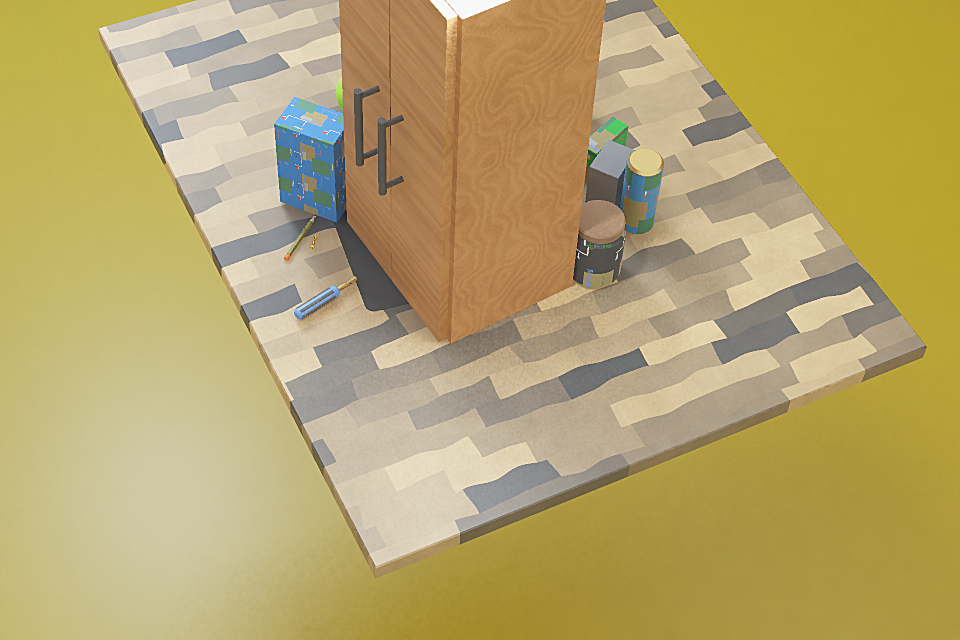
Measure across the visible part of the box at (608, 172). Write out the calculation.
Actual size ≈ 8.4 cm
Edges: (601, 199), (616, 143)
Size in pixels = sqrt((616 - 601)^2 + (199 - 143)^2) = 58 px
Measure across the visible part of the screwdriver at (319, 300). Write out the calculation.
Actual size ≈ 10.8 cm
Edges: (295, 316), (356, 277)
Size in pixels = sqrt((356 - 295)^2 + (316 - 277)^2) = 72 px
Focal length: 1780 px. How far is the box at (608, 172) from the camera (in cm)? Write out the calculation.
Depth = focal length * actual size / size in pixels = 1780 * 8.4 / 58 = 257.8 cm
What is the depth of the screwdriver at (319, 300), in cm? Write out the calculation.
Depth = focal length * actual size / size in pixels = 1780 * 10.8 / 72 = 267.0 cm
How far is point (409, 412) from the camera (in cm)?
240.9
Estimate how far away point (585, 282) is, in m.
2.540
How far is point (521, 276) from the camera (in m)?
2.460
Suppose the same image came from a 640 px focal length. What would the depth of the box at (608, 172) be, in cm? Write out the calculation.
Depth = focal length * actual size / size in pixels = 640 * 8.4 / 58 = 92.7 cm
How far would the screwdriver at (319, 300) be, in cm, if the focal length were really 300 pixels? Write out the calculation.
Depth = focal length * actual size / size in pixels = 300 * 10.8 / 72 = 45.0 cm
